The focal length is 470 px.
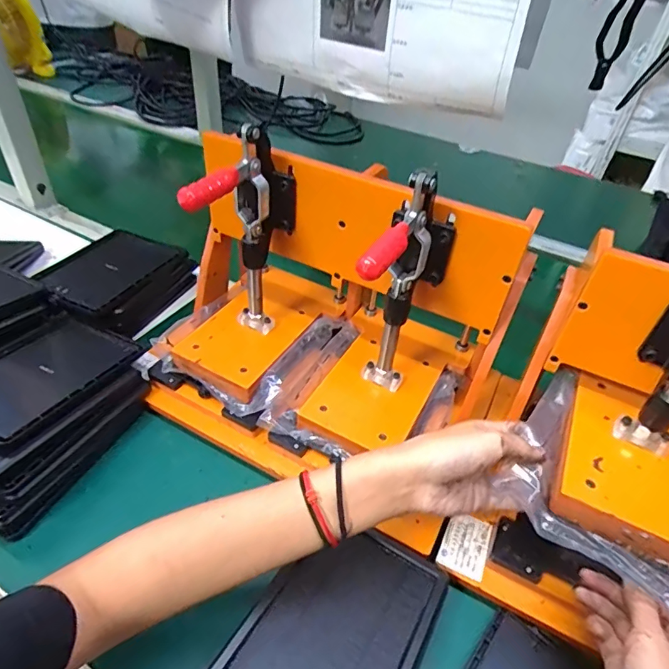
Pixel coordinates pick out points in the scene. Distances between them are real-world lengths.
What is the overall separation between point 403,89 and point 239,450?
1.241ft

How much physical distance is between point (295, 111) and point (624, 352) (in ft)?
3.871

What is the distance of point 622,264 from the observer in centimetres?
35.2

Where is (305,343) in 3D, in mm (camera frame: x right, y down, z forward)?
(-33, 10, 543)

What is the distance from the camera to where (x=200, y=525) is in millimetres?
319

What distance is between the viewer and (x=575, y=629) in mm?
372

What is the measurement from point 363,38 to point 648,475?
0.435 m

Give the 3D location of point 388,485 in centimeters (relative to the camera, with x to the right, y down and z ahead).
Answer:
(3.6, 10.3, 32.4)

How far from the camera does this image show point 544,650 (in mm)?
373

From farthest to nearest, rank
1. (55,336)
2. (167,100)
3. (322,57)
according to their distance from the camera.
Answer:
(167,100)
(55,336)
(322,57)

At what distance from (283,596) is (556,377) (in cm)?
30.5

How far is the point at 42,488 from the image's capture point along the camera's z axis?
42.0 cm

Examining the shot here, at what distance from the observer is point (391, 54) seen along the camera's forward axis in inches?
16.56

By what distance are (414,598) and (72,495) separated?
12.82 inches

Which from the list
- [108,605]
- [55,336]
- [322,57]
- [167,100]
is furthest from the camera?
[167,100]

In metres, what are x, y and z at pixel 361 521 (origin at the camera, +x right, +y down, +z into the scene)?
(0.019, 0.129, 0.327)

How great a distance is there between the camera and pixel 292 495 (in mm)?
323

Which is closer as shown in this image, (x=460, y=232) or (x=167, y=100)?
(x=460, y=232)

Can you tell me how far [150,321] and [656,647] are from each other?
59.2 cm

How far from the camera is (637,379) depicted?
39.2cm

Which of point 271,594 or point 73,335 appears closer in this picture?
point 271,594

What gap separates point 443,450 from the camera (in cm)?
32.6

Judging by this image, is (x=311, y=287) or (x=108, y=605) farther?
(x=311, y=287)
